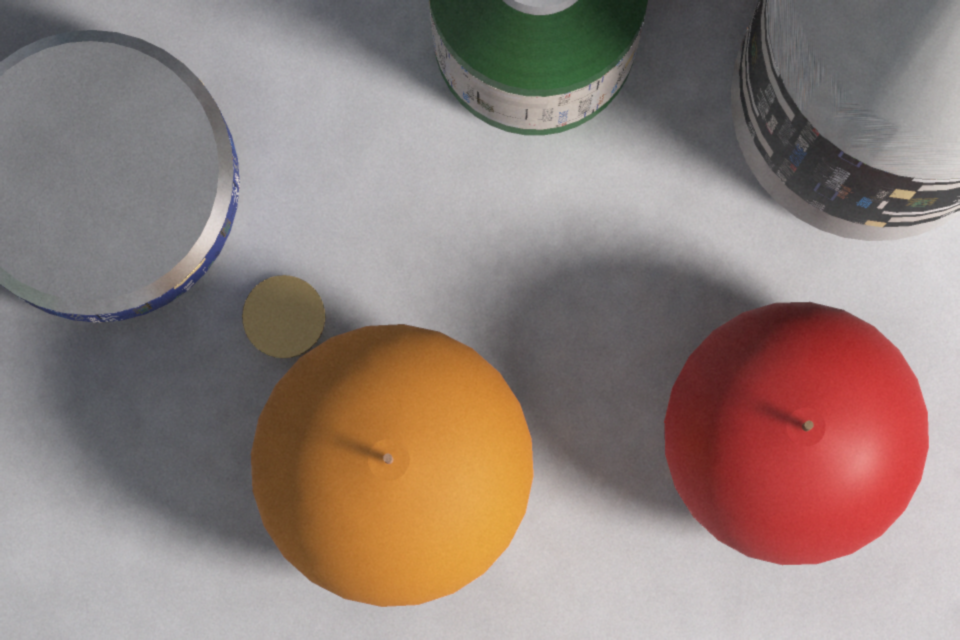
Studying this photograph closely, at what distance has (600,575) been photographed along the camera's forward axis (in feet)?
3.69

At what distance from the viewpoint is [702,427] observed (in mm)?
1067

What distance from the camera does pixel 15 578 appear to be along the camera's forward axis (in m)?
1.12

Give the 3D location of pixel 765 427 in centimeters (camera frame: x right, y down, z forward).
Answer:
(8.1, 3.0, 105.8)

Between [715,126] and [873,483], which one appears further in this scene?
[715,126]

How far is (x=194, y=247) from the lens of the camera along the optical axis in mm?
1098

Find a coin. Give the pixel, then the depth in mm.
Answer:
(283, 316), 1129 mm

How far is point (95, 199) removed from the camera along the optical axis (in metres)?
1.10

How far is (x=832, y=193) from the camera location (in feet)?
3.45

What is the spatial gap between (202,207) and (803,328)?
0.18 m

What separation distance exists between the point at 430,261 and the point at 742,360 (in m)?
0.12

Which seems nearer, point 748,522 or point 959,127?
point 959,127

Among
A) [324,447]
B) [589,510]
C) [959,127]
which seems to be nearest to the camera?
[959,127]

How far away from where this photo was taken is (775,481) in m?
1.06

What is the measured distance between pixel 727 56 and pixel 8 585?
0.27 m

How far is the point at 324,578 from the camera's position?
1071 millimetres

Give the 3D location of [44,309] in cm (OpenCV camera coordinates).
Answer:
(-13.0, -0.3, 110.9)

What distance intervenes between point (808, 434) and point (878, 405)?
0.02 meters
